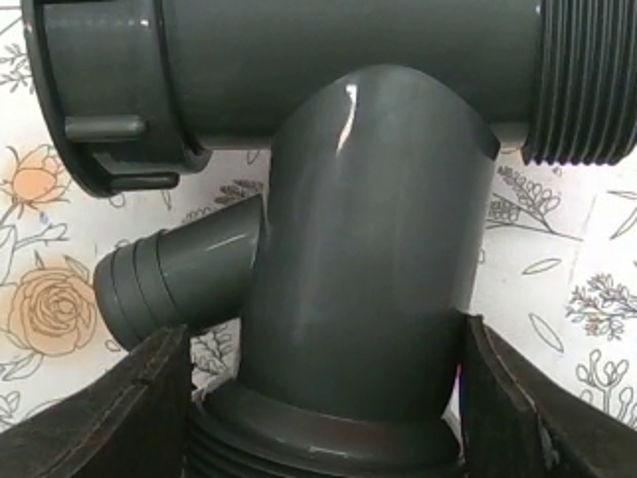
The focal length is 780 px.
**Question:** Is the spot at pixel 357,265 nearer to the camera than the spot at pixel 0,269, or the other way round?
**Answer:** the spot at pixel 357,265

**Question:** The spot at pixel 34,206 — depth?
**Answer:** Depth: 229 mm.

**Question:** how much further is the spot at pixel 618,210 than the spot at pixel 495,123 from the cam
**Answer:** It's 80 mm farther away.

**Question:** Distance of the spot at pixel 173,425 relative to the spot at pixel 34,206?
**Answer:** Estimated: 125 mm.

**Question:** Give the depth of the spot at pixel 382,127 relative to the camera.
**Answer:** It's 128 mm away.

**Question:** how far away is the spot at pixel 173,425 from the camera in this shot
**Answer:** Somewhere near 127 mm.

